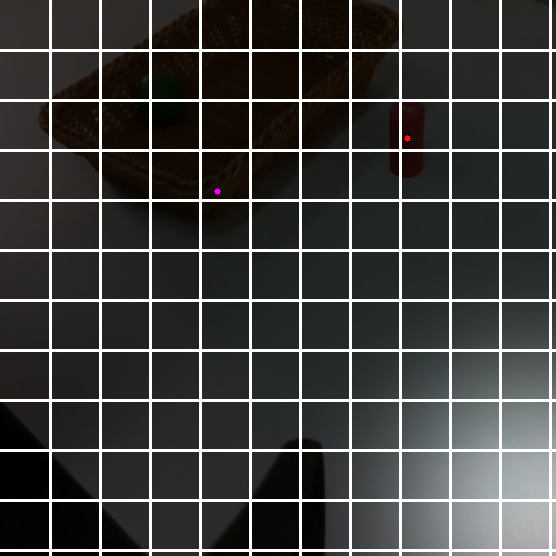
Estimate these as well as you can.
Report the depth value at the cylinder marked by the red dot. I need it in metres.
Looking through the camera, the cylinder marked by the red dot is about 0.582 m away.
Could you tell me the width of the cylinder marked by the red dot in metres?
Measured across, the cylinder marked by the red dot comes to 0.028 m.
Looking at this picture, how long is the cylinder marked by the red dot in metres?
Measured along its longest side, the cylinder marked by the red dot is about 0.067 m.
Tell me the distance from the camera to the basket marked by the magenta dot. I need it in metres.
The depth of the basket marked by the magenta dot is 0.527 m.
